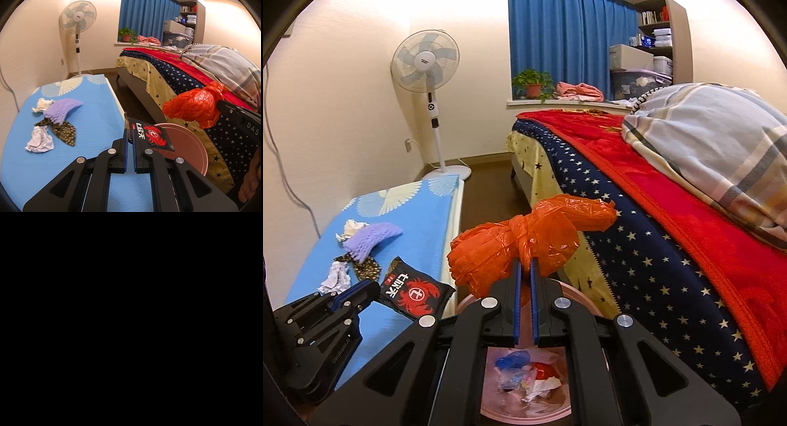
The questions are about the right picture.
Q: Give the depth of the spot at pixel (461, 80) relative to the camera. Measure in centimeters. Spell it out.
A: one hundred twenty centimetres
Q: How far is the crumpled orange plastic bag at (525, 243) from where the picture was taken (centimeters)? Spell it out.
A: twelve centimetres
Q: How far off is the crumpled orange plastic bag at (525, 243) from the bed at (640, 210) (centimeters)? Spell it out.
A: eighteen centimetres
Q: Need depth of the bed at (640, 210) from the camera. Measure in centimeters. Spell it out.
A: twenty-three centimetres
